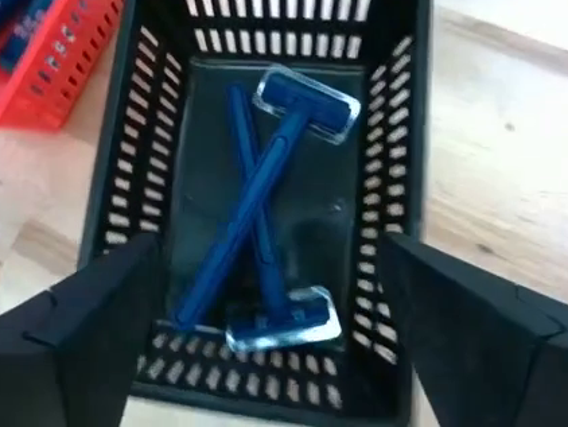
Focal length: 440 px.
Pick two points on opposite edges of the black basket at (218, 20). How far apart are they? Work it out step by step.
True span ~ 11.1 cm
Opposite edges: (95, 181), (421, 201)
Apparent span = sqrt((421 - 95)**2 + (201 - 181)**2) = 327 px
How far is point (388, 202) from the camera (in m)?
0.16
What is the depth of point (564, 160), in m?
0.19
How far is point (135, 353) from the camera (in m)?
0.09
